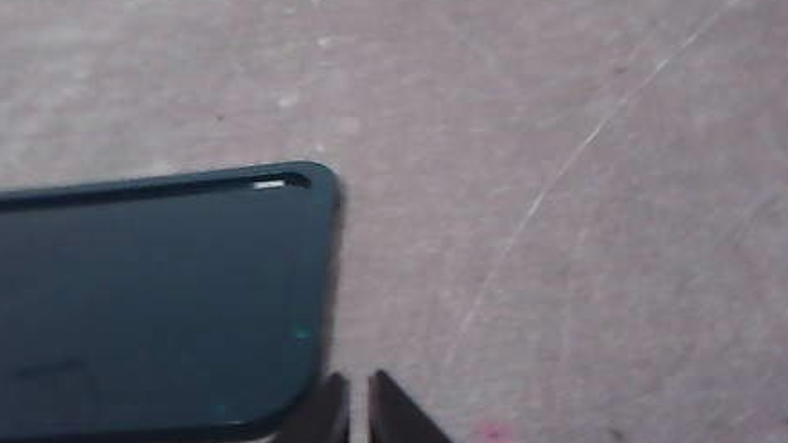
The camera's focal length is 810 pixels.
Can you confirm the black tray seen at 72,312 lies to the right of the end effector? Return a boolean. False
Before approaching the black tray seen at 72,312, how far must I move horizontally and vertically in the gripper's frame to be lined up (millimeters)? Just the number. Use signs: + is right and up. -116, -92
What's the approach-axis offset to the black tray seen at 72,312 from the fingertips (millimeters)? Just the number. 192
